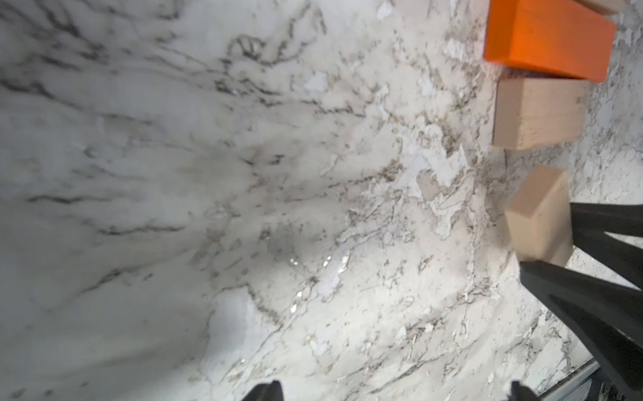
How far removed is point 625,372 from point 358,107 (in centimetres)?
14.9

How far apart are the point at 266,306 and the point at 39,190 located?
0.063 metres

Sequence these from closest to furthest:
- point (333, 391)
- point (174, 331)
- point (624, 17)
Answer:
1. point (174, 331)
2. point (333, 391)
3. point (624, 17)

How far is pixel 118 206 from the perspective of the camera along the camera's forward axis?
9.4 centimetres

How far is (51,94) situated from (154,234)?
0.116 feet

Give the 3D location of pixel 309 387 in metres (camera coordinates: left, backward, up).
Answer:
(0.004, -0.134, -0.068)

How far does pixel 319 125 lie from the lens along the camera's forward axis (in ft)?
0.364

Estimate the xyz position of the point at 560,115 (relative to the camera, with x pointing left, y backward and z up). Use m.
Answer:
(-0.117, -0.147, 0.039)

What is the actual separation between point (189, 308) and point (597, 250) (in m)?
0.177

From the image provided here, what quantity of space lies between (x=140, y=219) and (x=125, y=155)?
1.6cm

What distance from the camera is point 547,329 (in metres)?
0.224

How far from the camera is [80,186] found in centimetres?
9.0

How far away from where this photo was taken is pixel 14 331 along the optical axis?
9.1 centimetres

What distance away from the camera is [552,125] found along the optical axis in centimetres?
14.6

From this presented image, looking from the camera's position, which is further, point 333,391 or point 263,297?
point 333,391

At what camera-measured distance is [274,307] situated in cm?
11.9

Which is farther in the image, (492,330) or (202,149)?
(492,330)

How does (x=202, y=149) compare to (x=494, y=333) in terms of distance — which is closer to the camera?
(x=202, y=149)

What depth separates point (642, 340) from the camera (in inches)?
3.77

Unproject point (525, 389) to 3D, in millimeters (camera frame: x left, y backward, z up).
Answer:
(-52, -77, -46)

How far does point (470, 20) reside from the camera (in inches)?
5.04

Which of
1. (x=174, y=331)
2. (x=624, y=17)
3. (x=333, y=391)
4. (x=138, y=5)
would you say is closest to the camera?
(x=138, y=5)
